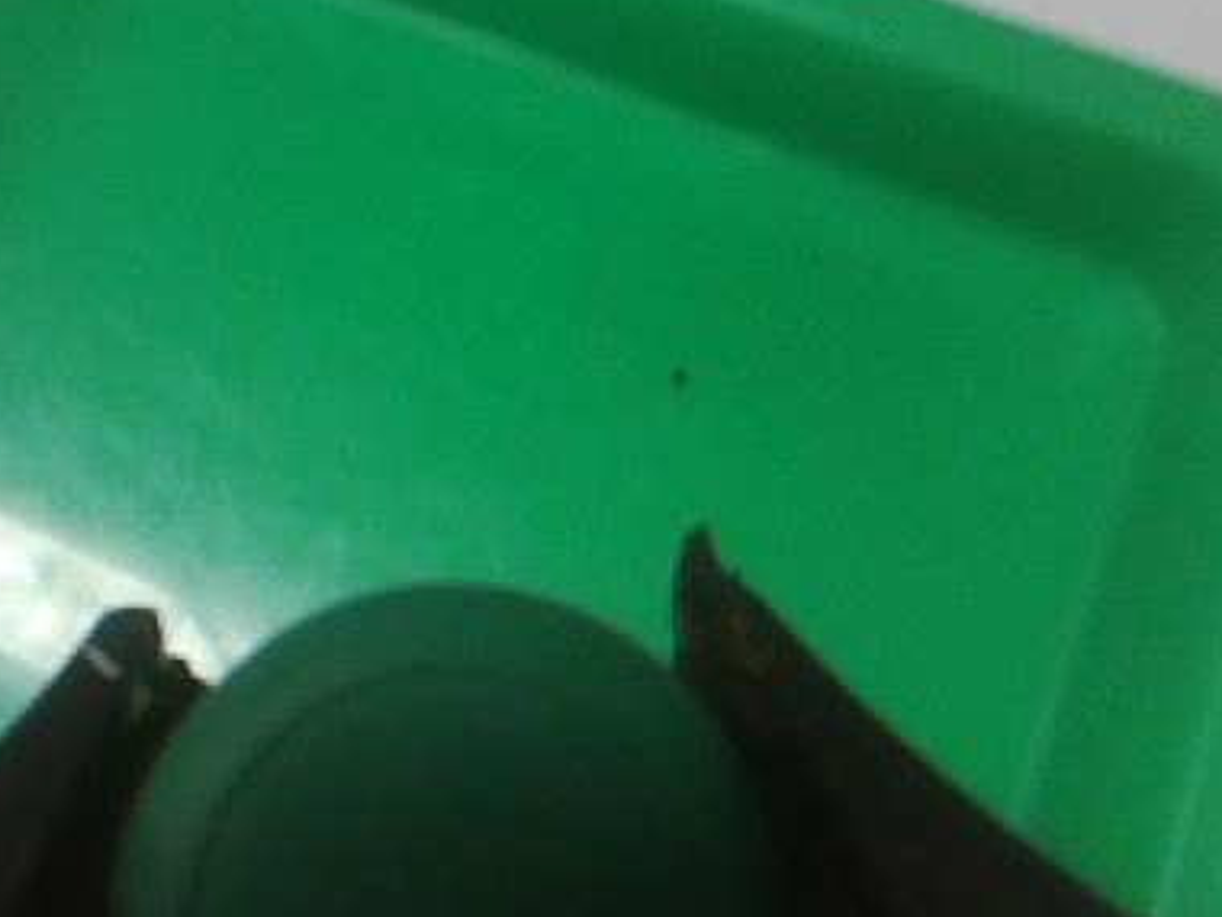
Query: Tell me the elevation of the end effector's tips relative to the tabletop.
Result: The fingertips are 13.6 cm off the tabletop.
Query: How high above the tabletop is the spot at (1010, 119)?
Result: Relative to the tabletop, the height of the spot at (1010, 119) is 2.6 cm.
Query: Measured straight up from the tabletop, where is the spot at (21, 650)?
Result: Relative to the tabletop, the height of the spot at (21, 650) is 0.0 cm.
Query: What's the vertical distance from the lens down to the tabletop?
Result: The lens's height over the tabletop is 25.7 cm.
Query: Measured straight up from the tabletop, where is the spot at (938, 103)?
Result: Measured up from the tabletop, the spot at (938, 103) is at 2.4 cm.
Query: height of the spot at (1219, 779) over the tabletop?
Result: Measured up from the tabletop, the spot at (1219, 779) is at 2.5 cm.
